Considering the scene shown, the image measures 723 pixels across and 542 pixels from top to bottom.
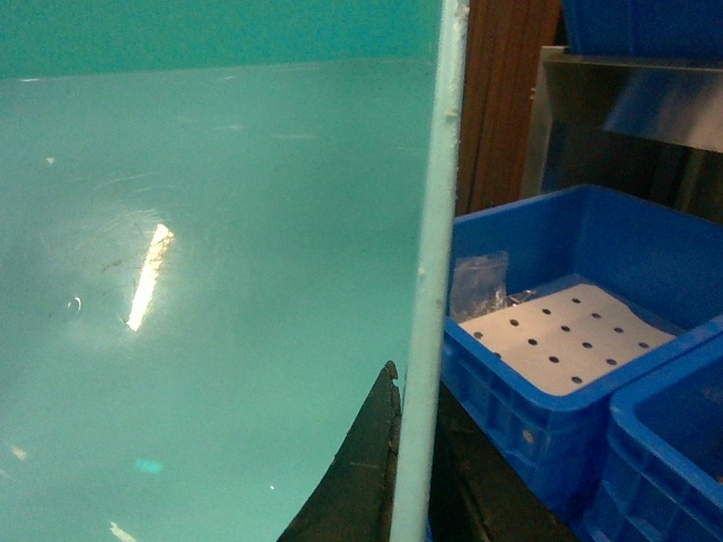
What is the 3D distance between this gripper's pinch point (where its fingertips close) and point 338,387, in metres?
0.061

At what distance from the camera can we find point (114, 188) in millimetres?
196

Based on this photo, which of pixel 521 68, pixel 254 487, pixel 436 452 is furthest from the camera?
pixel 521 68

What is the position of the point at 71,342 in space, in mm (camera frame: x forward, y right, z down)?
(180, -118, 25)

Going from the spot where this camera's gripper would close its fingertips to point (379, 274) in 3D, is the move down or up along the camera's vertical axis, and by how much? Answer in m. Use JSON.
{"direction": "up", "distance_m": 0.025}

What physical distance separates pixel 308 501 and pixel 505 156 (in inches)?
34.62

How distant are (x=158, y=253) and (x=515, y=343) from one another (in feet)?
1.717

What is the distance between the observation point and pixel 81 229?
193 millimetres

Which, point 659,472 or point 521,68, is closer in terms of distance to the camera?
point 659,472

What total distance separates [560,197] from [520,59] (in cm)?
25.4

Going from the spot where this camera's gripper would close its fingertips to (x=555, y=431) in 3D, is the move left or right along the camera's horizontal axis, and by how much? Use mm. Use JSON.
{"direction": "right", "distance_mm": 131}

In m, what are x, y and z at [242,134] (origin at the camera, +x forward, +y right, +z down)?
(0.188, -0.053, -0.061)

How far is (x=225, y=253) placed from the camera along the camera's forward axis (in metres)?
0.180

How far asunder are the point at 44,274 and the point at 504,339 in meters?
0.547

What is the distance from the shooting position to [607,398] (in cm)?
34.9

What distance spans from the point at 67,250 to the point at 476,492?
0.195m

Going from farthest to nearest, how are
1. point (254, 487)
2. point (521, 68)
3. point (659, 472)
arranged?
1. point (521, 68)
2. point (659, 472)
3. point (254, 487)

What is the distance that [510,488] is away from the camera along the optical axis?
0.220 ft

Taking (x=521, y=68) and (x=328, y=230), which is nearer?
(x=328, y=230)

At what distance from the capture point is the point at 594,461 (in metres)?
0.387

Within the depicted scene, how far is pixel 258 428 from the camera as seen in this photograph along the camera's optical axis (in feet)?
0.515

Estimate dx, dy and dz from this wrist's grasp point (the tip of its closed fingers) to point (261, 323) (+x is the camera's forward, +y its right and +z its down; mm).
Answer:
(69, -49, -7)

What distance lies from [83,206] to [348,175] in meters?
0.117

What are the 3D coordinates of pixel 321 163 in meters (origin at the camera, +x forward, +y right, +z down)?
(0.179, -0.019, -0.046)

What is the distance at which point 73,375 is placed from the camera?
17.5cm

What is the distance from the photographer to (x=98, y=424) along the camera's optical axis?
0.167 m
